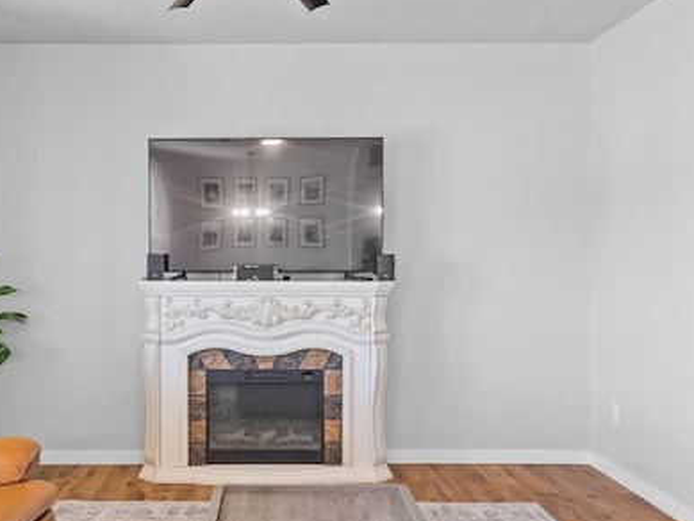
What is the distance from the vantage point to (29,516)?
8.70ft

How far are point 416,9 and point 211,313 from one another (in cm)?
216

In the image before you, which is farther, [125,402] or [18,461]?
[125,402]

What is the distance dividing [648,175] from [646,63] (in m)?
0.64

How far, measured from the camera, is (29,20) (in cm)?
429

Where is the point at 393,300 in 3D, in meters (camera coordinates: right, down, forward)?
(0.30, 0.26, 5.05)

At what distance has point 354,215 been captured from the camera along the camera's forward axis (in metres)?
4.82

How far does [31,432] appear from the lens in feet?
15.9

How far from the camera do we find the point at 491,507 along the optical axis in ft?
13.8

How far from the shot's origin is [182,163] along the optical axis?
472cm

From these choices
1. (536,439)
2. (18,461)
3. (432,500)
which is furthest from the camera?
(536,439)

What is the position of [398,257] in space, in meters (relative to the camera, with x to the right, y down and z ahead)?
(0.34, -0.02, 5.07)

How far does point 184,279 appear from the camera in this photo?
189 inches

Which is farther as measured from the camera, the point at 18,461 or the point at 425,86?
the point at 425,86

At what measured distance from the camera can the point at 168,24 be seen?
14.5 ft

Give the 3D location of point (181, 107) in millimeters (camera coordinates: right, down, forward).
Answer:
(-1104, -1016, 4923)

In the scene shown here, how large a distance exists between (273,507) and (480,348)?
2.50 meters

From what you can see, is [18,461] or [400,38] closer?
[18,461]

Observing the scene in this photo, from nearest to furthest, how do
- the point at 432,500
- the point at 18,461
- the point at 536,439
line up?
the point at 18,461 → the point at 432,500 → the point at 536,439

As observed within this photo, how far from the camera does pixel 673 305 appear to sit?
4192 millimetres

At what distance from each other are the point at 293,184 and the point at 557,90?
1.90 m

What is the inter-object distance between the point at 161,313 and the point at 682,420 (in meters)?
2.93

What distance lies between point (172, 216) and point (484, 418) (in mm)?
2439
